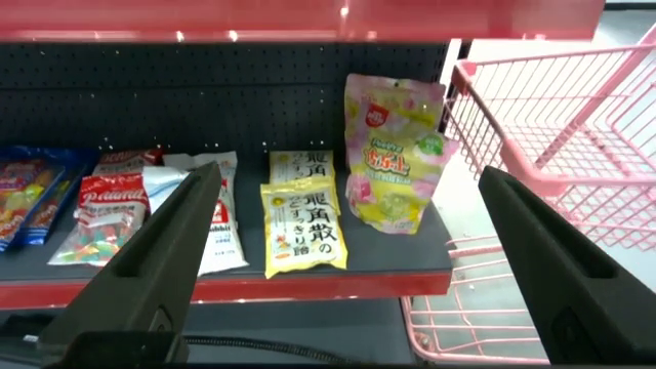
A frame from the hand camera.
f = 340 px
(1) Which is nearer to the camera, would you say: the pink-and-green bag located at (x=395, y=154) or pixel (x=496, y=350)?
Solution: the pink-and-green bag located at (x=395, y=154)
